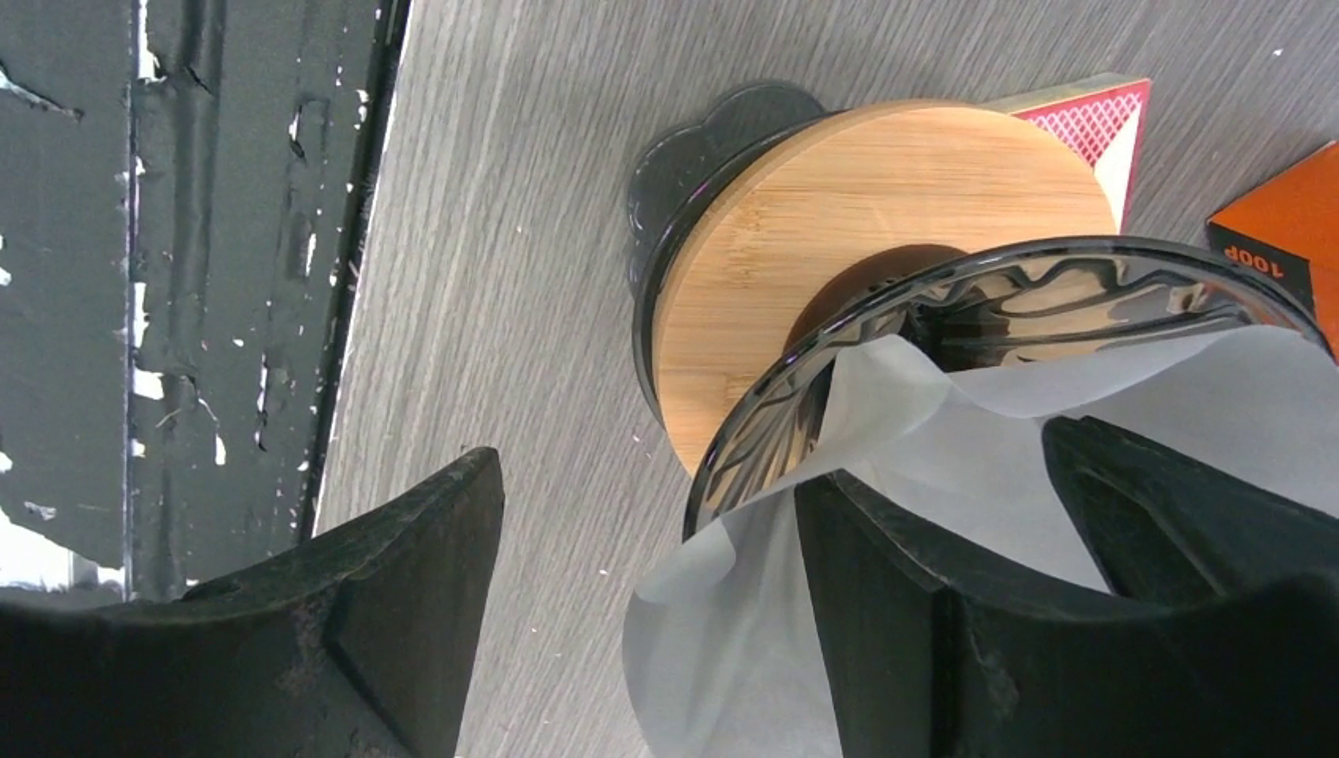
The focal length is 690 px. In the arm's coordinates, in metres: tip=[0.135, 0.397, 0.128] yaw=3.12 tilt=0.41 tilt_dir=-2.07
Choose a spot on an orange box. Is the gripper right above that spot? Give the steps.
Orange box: at (1276, 229)
Spot straight below the gripper: (588, 285)
Offset right in the image ≈ 0.257 m
Offset up in the image ≈ 0.017 m
Image right, in the arm's axes = (cos(yaw), sin(yaw)) = (cos(3.12), sin(3.12)) = (-1.000, 0.022)
Image up, in the arm's axes = (-sin(yaw), cos(yaw)) = (-0.022, -1.000)
Move = offset right × image right + offset up × image up = 0.257 × (-1.000, 0.022) + 0.017 × (-0.022, -1.000) = (-0.257, -0.011) m
Goal = tip + move = (0.135, 0.397) + (-0.257, -0.011) = (-0.122, 0.386) m
Distance to move = √((-0.257)² + (-0.011)²) = 0.257 m
Lined up (within 0.02 m)? 0.257 ≥ 0.02, so no
